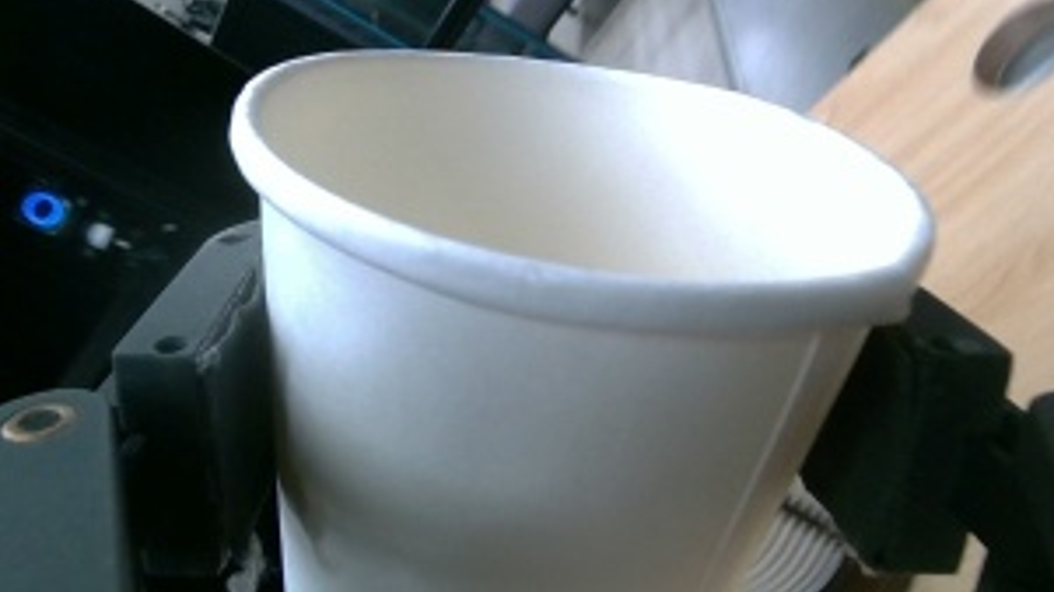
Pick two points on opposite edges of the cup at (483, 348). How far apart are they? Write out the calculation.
Real size ~ 5.1 cm
Endpoints: (274, 348), (859, 348)
Apparent size = 859 - 274 = 585 px
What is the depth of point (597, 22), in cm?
340.2
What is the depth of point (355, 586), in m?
0.076
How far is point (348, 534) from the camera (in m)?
0.072
